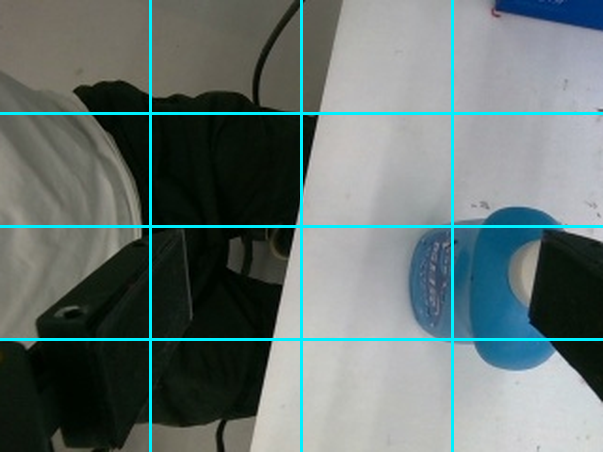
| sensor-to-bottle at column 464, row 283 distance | 9 inches |
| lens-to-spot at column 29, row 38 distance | 45 inches |
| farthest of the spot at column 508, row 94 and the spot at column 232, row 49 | The spot at column 232, row 49 |
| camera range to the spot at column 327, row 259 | 14 inches |
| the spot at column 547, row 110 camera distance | 14 inches |
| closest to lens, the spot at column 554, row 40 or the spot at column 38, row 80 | The spot at column 554, row 40 |
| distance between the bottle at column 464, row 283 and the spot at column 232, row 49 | 41 inches |
